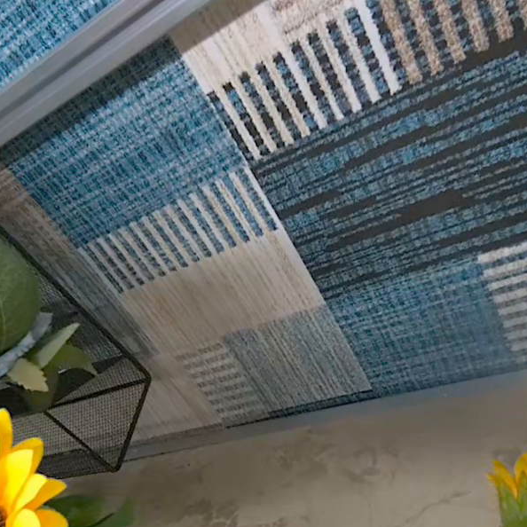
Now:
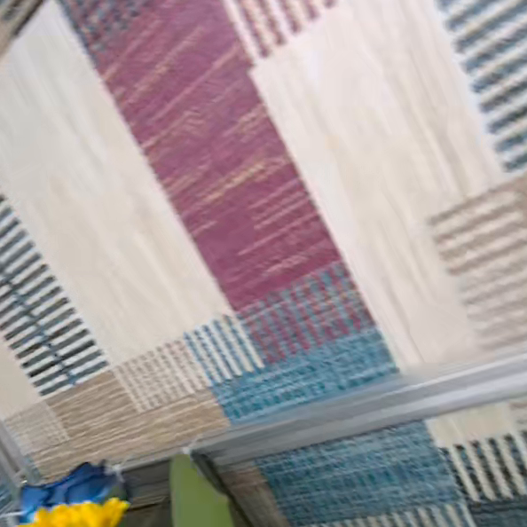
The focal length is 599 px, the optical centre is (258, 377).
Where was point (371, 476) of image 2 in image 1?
[142, 156]
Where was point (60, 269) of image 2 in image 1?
out of view
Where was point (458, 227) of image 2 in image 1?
out of view
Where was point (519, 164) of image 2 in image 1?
out of view
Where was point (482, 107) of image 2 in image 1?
out of view
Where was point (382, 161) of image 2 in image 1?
out of view
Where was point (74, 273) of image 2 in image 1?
out of view
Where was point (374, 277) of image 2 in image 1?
out of view
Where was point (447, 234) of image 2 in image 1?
out of view
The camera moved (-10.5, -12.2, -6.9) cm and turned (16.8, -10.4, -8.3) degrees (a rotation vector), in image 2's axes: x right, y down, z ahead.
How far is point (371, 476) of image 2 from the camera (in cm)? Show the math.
In image 1: (142, 156)
Lens distortion: small, but non-square pixels can throw off triangulation
Depth by eye: about 62.1 cm
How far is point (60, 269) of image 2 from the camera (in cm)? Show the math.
In image 1: out of view, so can't triangulate
Depth by eye: about 68.5 cm
